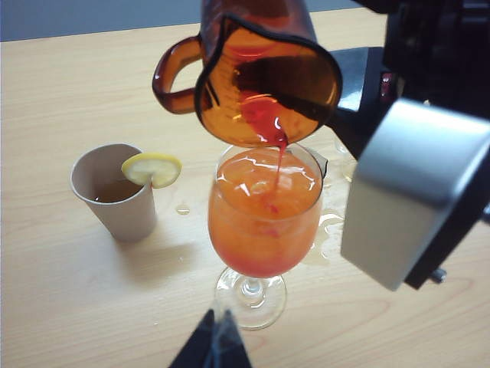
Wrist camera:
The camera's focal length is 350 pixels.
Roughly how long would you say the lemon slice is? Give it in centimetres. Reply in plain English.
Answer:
5.2 centimetres, roughly.
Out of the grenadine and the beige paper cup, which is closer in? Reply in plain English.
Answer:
The grenadine is nearer the lens.
